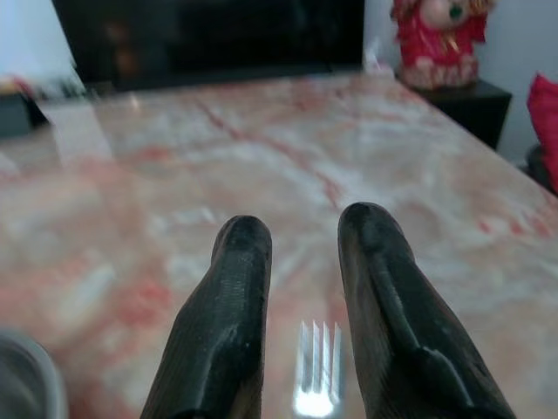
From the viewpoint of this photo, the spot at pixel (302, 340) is 20.2 centimetres away.
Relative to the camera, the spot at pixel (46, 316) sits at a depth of 23.3 centimetres.
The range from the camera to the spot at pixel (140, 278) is 25.7 centimetres.
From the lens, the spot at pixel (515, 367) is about 18.1 centimetres away.
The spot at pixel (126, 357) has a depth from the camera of 20.2 centimetres.
